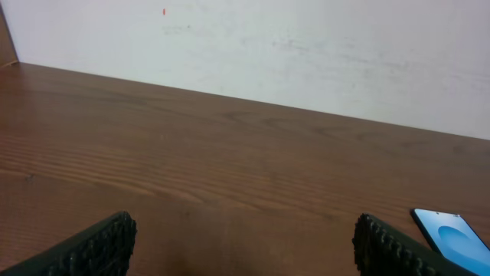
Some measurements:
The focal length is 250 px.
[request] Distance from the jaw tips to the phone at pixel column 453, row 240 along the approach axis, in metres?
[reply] 0.157
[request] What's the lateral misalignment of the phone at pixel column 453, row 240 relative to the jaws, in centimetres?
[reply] right: 26.7
